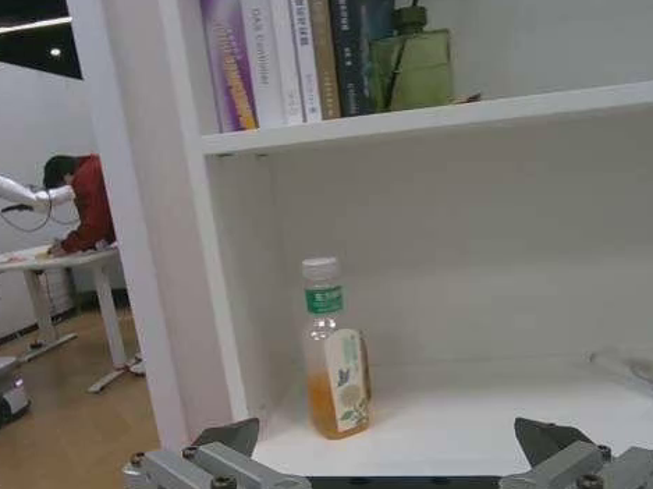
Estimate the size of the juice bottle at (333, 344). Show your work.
Actual size ≈ 20.5 cm
Edges: (325, 258), (343, 438)
Size in the image = √((343 - 325)² + (438 - 258)²) = 181 px
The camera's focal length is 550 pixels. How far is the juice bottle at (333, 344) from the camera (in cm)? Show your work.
Distance from the camera = focal length · actual size / size in the image = 550 · 20.5 / 181 = 62.3 cm
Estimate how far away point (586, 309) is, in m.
0.78
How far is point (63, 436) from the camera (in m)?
2.50
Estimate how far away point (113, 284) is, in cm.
470.8
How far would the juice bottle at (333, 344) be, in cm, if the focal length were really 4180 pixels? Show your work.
Distance from the camera = focal length · actual size / size in the image = 4180 · 20.5 / 181 = 473.4 cm
